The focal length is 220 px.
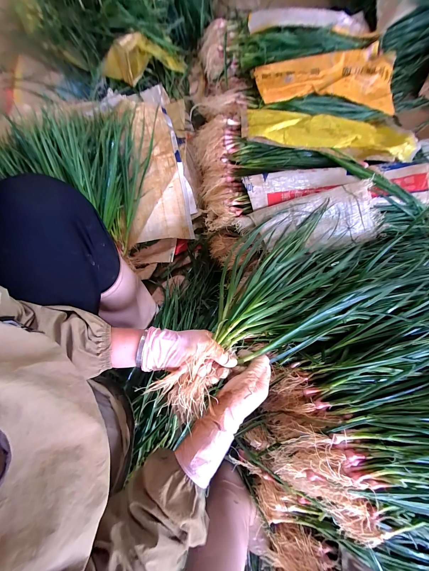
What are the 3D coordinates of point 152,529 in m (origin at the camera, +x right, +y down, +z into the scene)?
(-0.072, 0.282, 0.253)

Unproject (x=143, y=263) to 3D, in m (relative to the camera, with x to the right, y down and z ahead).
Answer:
(-0.232, -0.073, 0.720)

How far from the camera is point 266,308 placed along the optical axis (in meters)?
0.423

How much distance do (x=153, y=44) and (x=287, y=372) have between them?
1323 millimetres

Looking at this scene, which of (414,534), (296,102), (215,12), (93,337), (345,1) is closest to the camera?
(93,337)

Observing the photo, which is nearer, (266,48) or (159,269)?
(159,269)

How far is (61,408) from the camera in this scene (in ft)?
0.645

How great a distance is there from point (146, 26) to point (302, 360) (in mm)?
1403

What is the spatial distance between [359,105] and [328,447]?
1.047 m

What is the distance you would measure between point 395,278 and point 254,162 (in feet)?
1.683

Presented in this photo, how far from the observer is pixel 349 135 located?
627 mm

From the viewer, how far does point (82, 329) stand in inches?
12.60

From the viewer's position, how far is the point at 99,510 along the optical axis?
202 mm

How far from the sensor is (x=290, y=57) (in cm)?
79.7

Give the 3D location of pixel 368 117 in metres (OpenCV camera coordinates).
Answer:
(0.548, -0.600, 0.782)

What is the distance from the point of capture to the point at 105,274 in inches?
15.23

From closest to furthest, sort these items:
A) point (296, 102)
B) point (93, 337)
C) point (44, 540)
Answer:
point (44, 540), point (93, 337), point (296, 102)

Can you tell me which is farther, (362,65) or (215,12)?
(215,12)

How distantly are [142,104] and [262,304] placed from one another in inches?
36.27

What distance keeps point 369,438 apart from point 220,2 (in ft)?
5.735

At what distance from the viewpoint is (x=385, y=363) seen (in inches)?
17.43

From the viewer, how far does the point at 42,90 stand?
37.07 inches

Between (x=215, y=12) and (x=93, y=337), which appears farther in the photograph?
(x=215, y=12)
